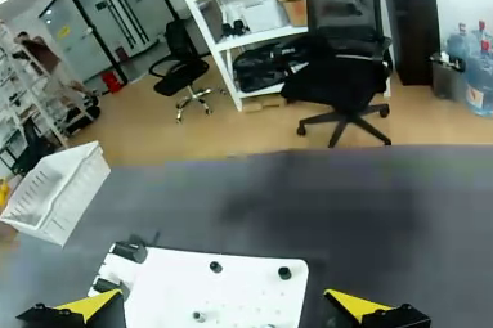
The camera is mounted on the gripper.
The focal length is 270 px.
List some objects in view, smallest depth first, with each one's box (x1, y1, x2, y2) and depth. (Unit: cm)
white plastic basket: [0, 141, 111, 247]; 51.3 cm
white metal shelf: [216, 26, 308, 51]; 154.7 cm
black bag: [233, 42, 291, 93]; 179.8 cm
cardboard box: [242, 94, 287, 113]; 195.8 cm
black office chair: [149, 21, 214, 123]; 215.3 cm

